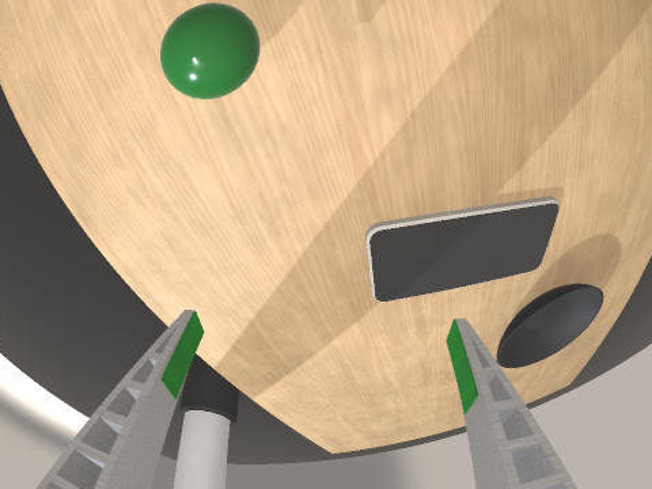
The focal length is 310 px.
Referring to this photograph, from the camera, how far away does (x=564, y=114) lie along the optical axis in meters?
0.154

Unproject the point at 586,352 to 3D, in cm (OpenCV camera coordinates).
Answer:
(48.6, 20.5, 40.9)

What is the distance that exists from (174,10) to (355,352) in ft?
1.065

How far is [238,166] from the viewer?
177 millimetres

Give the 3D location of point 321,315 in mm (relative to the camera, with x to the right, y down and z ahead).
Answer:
(-4, 63, 267)

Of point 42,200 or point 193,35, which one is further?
point 42,200

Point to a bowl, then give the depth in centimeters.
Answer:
(549,325), 30.9 centimeters

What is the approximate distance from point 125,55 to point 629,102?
352 mm

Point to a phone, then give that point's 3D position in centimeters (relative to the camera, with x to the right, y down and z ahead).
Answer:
(458, 247), at (9.8, 0.3, 21.4)

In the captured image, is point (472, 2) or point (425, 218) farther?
point (425, 218)

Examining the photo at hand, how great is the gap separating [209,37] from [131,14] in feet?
0.258

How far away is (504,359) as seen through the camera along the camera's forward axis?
30.6 cm

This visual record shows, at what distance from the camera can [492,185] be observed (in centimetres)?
19.1

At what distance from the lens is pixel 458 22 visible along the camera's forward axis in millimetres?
125

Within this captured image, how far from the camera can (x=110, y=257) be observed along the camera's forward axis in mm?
216

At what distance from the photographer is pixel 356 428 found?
487 millimetres

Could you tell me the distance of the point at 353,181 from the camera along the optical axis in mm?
187

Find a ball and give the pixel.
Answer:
(209, 50)

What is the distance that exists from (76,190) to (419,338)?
13.33 inches
